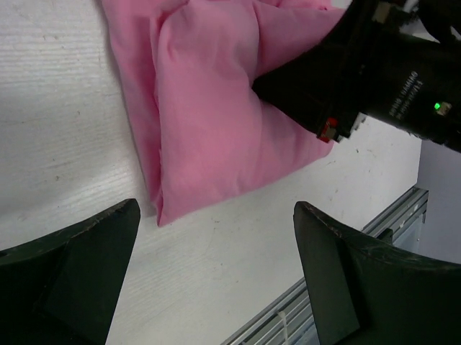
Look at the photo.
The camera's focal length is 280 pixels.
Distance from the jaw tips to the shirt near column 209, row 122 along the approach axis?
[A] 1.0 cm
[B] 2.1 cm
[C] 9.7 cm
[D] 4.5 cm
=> [C] 9.7 cm
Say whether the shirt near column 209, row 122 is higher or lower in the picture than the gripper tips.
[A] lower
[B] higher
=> [B] higher
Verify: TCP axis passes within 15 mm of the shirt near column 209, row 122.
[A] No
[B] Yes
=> [A] No
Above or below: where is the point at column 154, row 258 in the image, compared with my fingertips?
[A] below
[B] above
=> [A] below
